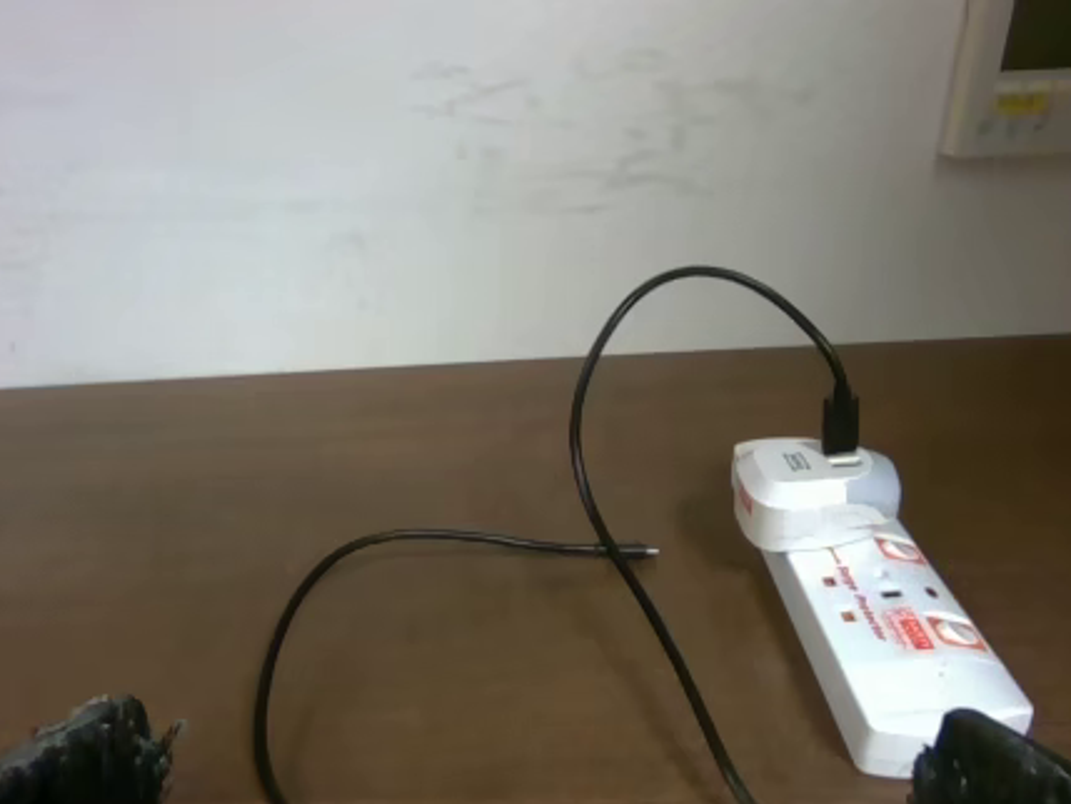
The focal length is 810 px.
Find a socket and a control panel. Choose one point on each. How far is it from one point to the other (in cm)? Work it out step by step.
Socket: pixel (877, 612), depth ≈ 32.5 cm
Control panel: pixel (1067, 61), depth ≈ 52.6 cm
Difference across the image ≈ 38.2 cm
Depth difference = 52.6 - 32.5 = 20.1 cm
Total distance = √(difference across the image² + depth difference²) = √(38.2² + 20.1²) = 43.2 cm
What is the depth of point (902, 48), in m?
0.529
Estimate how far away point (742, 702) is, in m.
0.326
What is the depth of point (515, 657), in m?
0.351
